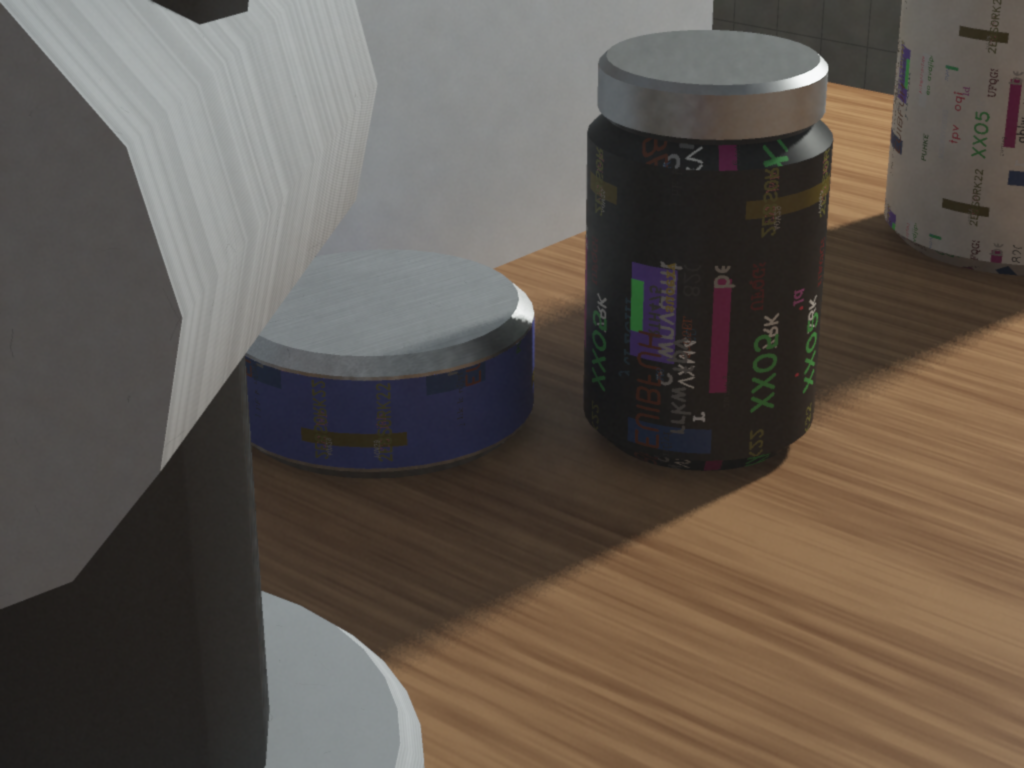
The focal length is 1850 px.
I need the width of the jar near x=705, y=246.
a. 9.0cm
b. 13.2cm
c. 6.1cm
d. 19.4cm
c
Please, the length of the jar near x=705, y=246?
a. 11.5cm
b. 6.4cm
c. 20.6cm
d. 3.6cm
a
